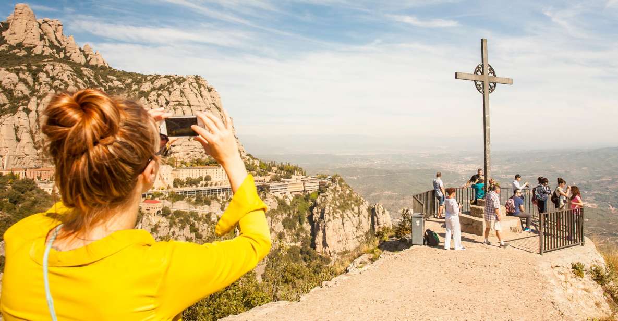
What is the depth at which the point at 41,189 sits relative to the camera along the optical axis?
4991cm

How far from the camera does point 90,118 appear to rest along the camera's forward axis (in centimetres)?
100

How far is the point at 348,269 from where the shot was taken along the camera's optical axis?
873 centimetres

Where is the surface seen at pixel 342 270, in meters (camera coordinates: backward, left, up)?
(-8.94, -0.87, -2.84)

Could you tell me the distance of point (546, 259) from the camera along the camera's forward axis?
305 inches

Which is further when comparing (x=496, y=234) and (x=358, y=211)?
(x=358, y=211)

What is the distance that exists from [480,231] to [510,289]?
3.34m

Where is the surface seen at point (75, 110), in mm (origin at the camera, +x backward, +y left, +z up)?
(-1015, 681, 147)

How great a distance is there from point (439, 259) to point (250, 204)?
7.76 metres

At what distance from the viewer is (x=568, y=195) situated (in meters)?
9.78

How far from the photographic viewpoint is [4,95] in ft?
210

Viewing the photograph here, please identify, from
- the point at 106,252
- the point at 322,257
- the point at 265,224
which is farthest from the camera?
the point at 322,257

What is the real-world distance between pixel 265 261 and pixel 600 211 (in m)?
74.0

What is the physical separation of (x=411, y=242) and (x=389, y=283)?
2594mm

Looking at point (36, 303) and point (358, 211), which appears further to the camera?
point (358, 211)

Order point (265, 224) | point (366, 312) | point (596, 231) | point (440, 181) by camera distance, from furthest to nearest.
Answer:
point (596, 231) > point (440, 181) > point (366, 312) > point (265, 224)

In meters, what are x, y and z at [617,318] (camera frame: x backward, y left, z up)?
(-6.36, -5.65, -2.89)

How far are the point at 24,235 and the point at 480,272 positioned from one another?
7.94 m

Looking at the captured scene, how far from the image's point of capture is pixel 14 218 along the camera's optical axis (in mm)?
36625

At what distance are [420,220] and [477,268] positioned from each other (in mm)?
1864

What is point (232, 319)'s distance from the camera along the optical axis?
6352 mm

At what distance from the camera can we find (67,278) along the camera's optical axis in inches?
38.3

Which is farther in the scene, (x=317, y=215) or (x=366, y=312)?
(x=317, y=215)
